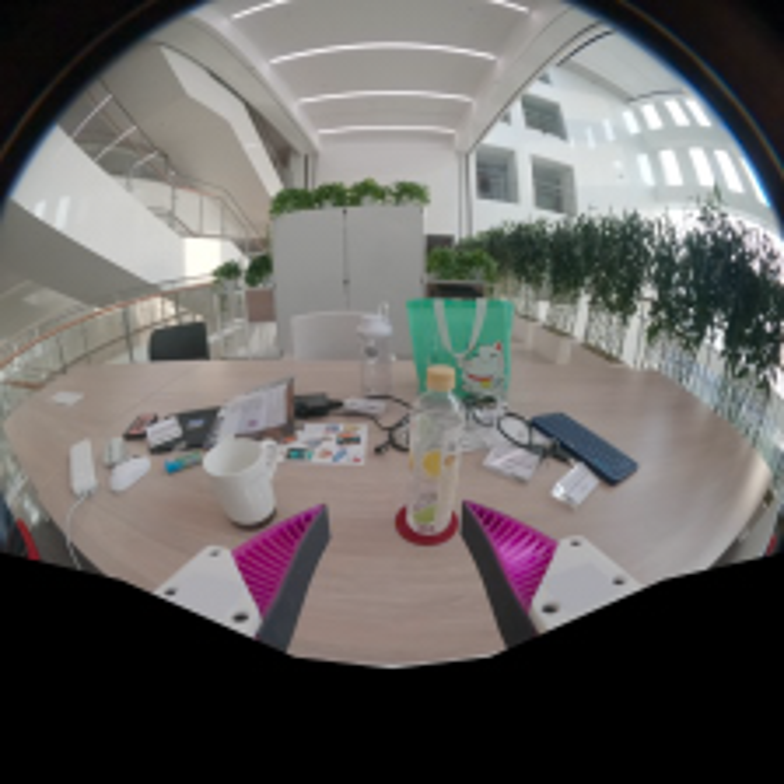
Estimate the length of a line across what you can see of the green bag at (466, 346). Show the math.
Real size ≈ 23.5 cm
Endpoints: (415, 343), (510, 349)
Apparent size = √((510 − 415)² + (349 − 343)²) = 95 px
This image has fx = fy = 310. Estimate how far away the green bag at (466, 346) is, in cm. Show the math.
Depth = focal length × real size / apparent size = 310 × 23.5 / 95 = 76.7 cm
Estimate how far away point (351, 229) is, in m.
2.729
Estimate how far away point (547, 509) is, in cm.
40.3
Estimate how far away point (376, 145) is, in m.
6.307
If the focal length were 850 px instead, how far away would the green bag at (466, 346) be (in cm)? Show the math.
Depth = focal length × real size / apparent size = 850 × 23.5 / 95 = 210.3 cm
